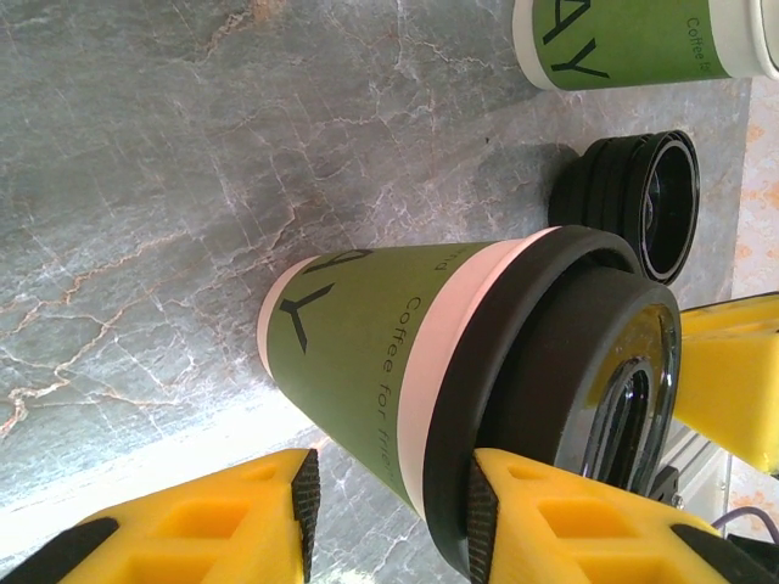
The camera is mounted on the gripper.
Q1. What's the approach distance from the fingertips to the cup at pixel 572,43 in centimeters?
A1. I'd say 19.0 cm.

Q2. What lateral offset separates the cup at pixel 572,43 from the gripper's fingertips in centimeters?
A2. I'd say 8.7 cm to the right.

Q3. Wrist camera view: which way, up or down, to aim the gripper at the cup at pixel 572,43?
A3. Go up.

